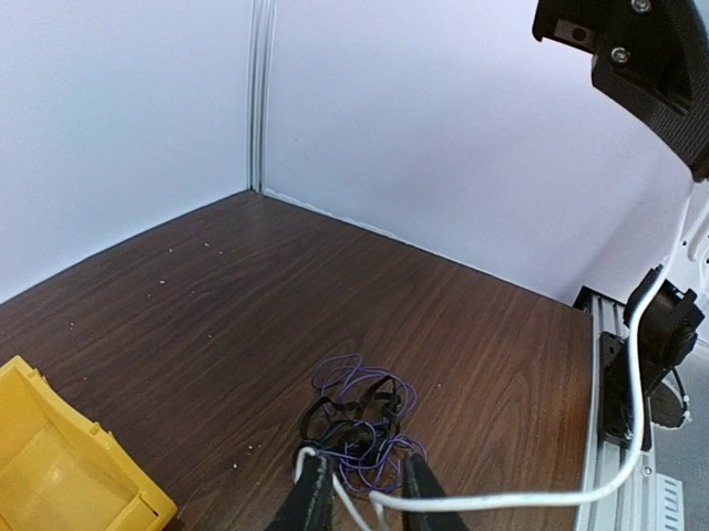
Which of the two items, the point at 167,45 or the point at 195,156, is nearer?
the point at 167,45

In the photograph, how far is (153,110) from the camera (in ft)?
1.701

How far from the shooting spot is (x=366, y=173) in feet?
2.197

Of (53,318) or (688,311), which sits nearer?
(688,311)

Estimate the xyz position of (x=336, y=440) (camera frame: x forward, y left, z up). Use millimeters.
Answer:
(284, 23, -134)

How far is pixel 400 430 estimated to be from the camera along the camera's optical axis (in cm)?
31.4

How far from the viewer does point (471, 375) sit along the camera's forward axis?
1.255 feet

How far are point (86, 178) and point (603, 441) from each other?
767 mm

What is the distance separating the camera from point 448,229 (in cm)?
63.4

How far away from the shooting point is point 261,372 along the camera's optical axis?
353 millimetres

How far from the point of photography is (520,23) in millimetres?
426

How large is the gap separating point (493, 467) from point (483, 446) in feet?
0.078

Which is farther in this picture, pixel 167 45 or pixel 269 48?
pixel 269 48

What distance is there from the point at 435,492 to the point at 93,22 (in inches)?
25.41

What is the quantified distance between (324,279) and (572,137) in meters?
0.418

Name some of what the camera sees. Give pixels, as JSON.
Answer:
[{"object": "white cable", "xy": [497, 502]}]

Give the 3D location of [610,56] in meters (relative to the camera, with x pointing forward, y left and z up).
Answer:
(0.095, -0.086, 0.077)

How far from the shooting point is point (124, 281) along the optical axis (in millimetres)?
443
